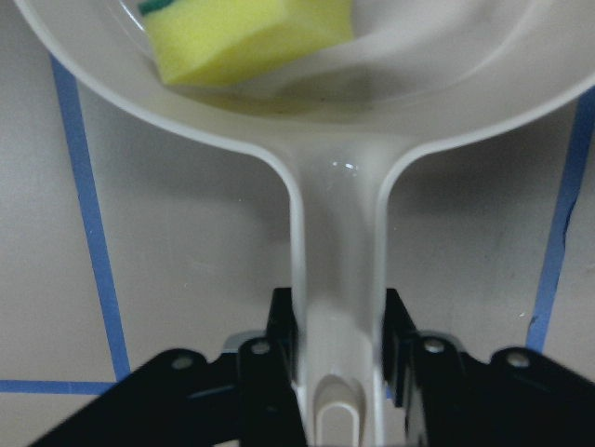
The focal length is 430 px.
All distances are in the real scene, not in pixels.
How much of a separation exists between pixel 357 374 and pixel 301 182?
71 millimetres

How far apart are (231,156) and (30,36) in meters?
0.109

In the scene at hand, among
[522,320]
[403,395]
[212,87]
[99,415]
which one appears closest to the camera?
[99,415]

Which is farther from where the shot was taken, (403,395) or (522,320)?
(522,320)

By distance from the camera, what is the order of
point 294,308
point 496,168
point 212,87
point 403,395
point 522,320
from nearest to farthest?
point 403,395, point 294,308, point 212,87, point 496,168, point 522,320

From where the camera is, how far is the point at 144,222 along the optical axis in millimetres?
225

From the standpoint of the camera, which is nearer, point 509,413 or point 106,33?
point 509,413

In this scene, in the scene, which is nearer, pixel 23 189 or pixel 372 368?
pixel 372 368

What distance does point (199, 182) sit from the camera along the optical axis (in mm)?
218

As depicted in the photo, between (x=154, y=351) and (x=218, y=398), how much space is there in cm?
17.1

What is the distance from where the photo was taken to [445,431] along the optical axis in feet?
0.262

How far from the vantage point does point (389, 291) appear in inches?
5.83

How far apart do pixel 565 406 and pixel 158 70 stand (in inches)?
6.66

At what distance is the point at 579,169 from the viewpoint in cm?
20.8

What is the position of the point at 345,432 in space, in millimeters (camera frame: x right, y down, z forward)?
(15, 74, 151)

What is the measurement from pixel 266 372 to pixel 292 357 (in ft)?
0.122

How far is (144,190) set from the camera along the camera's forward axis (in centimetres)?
22.0

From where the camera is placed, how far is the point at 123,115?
8.30 inches

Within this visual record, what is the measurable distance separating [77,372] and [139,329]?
0.171ft

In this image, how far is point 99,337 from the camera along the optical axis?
0.812 feet

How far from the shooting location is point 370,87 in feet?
0.609

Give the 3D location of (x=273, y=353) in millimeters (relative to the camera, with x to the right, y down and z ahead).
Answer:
(-7, 32, 106)

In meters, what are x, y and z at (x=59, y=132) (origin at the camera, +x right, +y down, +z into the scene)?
(-0.121, -0.045, 0.214)
